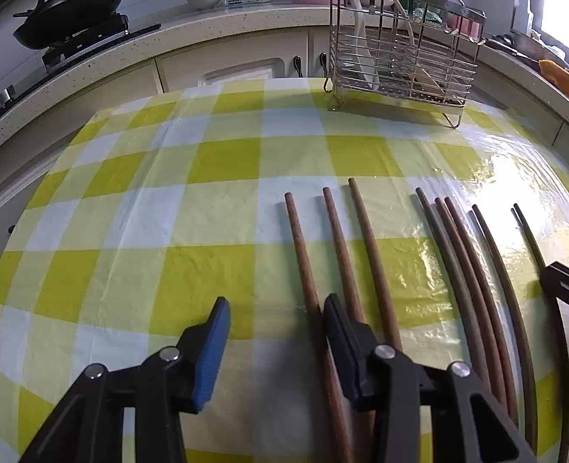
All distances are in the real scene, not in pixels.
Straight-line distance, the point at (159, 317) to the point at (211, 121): 20.4 centimetres.
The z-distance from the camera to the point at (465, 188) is 18.5 centimetres.
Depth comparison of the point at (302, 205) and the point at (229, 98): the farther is the point at (229, 98).
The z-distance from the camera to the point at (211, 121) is 25.1 centimetres.
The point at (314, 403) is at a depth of 10.1 centimetres.
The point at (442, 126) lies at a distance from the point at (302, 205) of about 21.4 centimetres.
